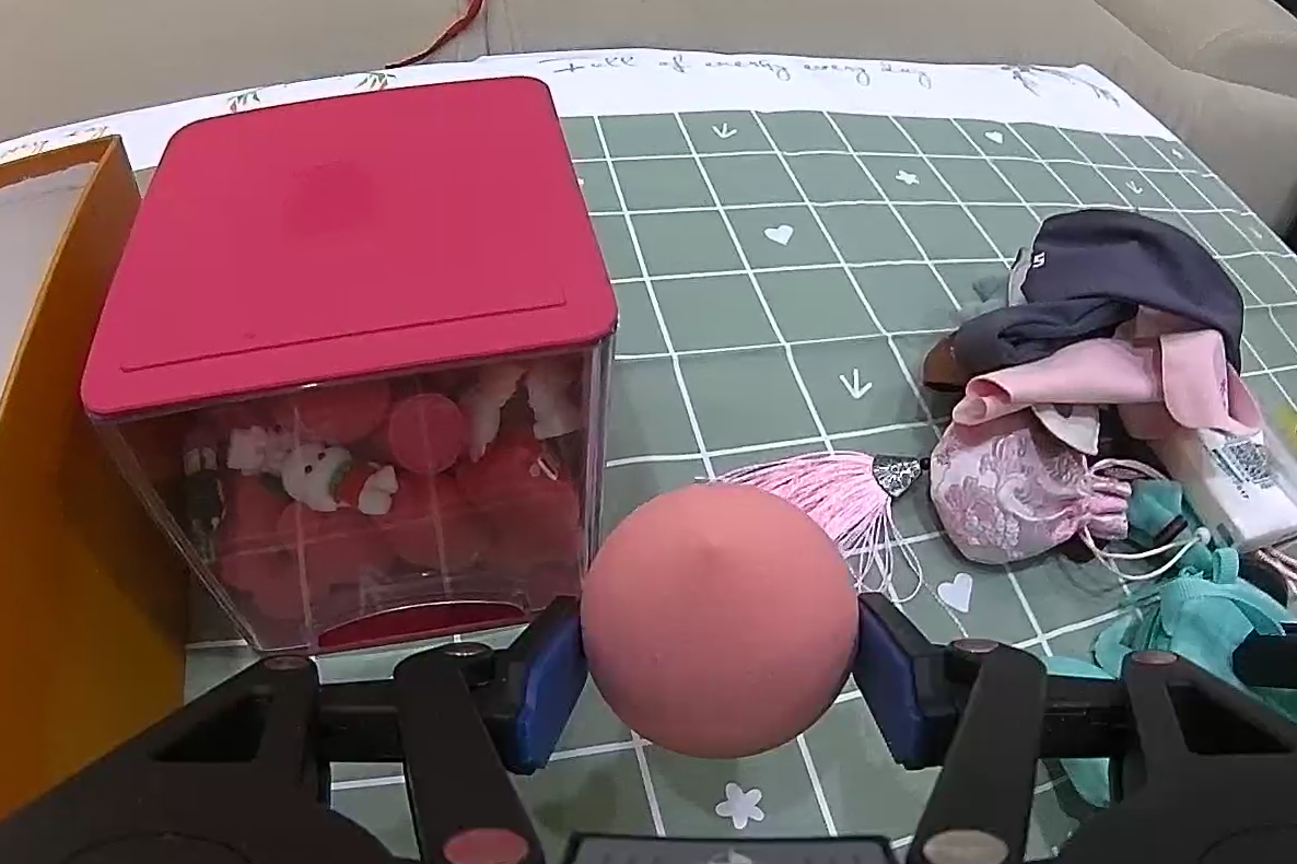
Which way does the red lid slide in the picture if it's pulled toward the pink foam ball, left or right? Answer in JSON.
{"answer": "right"}
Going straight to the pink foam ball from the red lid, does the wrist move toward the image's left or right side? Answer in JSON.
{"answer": "right"}
